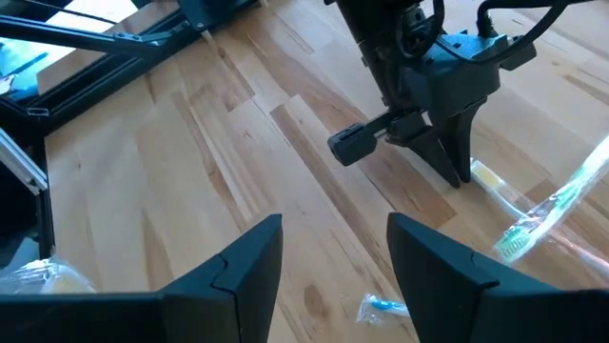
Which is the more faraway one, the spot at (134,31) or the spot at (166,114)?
the spot at (134,31)
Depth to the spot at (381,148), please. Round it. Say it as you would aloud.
thirty-three centimetres
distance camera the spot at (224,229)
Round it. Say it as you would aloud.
thirty-three centimetres
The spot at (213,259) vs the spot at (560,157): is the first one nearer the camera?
yes
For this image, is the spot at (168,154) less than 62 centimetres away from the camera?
yes
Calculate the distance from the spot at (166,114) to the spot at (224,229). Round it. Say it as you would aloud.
twenty-one centimetres
